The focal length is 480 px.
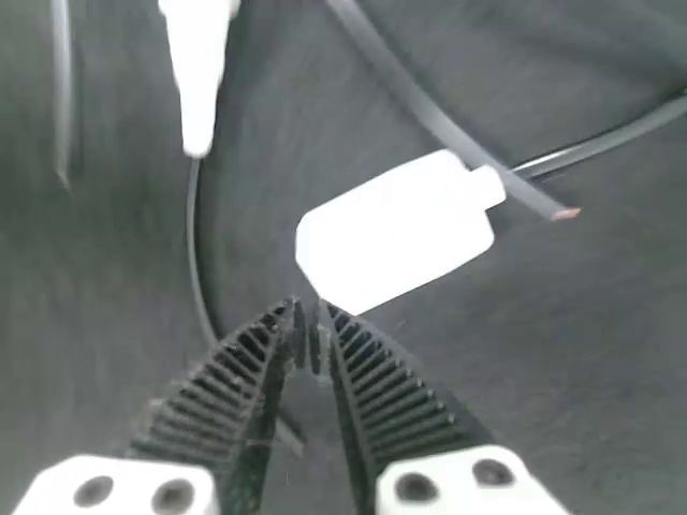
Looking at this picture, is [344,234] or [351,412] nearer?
[351,412]

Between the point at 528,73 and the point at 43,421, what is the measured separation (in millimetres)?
213

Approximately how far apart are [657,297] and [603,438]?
0.068m

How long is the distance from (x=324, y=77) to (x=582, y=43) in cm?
7.1

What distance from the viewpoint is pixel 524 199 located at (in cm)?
15.4

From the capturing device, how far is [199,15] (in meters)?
0.117

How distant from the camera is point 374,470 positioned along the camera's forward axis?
3.17 inches

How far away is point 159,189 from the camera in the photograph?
150mm

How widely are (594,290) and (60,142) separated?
0.178m

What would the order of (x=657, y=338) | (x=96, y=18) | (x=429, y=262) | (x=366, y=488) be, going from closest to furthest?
(x=366, y=488)
(x=96, y=18)
(x=429, y=262)
(x=657, y=338)

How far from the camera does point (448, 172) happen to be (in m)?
0.146

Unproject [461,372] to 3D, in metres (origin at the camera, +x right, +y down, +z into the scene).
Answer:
(0.041, 0.044, 0.184)

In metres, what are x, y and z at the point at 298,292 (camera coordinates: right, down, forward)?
(-0.019, 0.012, 0.168)

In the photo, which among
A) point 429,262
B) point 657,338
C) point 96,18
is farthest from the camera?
point 657,338

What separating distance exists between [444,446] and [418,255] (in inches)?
3.06

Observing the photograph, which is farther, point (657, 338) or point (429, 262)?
point (657, 338)

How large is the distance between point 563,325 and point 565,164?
0.199 feet

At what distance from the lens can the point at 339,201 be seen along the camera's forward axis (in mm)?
151

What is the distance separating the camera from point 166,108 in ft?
0.456

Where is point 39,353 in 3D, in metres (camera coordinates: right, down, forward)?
(-0.114, 0.035, 0.176)

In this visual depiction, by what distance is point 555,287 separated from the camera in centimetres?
16.9

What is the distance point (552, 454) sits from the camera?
204 millimetres

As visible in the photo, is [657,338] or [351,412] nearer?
[351,412]
